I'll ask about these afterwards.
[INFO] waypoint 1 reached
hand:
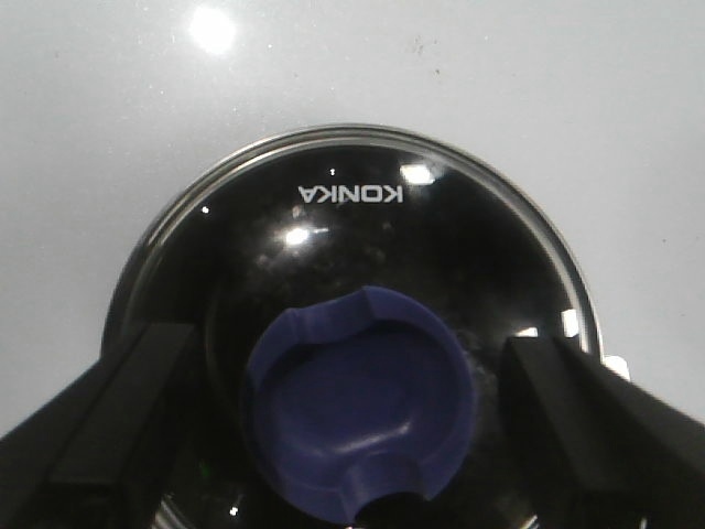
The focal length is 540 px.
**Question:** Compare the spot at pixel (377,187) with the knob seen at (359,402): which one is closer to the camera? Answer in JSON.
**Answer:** {"result": "knob seen at (359,402)"}

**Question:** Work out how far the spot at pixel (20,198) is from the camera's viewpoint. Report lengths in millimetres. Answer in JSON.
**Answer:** {"result_mm": 282}

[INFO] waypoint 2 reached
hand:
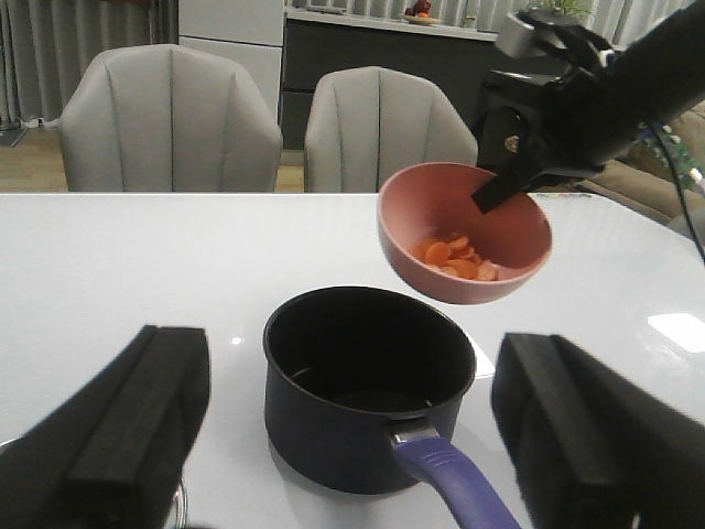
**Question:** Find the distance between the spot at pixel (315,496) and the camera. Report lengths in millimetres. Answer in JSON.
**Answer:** {"result_mm": 401}

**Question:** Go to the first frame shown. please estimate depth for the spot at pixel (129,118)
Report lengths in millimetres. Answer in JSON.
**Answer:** {"result_mm": 284}

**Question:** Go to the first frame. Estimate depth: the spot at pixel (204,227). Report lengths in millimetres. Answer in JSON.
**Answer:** {"result_mm": 179}

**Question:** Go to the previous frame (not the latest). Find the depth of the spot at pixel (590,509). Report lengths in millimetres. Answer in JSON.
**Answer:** {"result_mm": 75}

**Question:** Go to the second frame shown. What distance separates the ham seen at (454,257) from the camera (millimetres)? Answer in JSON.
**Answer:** {"result_mm": 438}

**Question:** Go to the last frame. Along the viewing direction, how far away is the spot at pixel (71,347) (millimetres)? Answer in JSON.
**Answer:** {"result_mm": 518}

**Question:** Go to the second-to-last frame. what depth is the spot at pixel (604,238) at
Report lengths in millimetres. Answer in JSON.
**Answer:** {"result_mm": 283}

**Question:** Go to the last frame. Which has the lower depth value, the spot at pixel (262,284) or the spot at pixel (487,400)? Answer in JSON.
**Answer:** {"result": "spot at pixel (487,400)"}

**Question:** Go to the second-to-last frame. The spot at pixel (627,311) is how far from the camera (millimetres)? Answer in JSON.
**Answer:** {"result_mm": 281}

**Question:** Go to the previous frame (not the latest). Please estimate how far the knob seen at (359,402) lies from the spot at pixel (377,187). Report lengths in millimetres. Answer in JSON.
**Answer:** {"result_mm": 74}

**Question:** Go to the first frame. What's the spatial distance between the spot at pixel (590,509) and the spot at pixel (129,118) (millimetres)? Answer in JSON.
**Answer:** {"result_mm": 277}

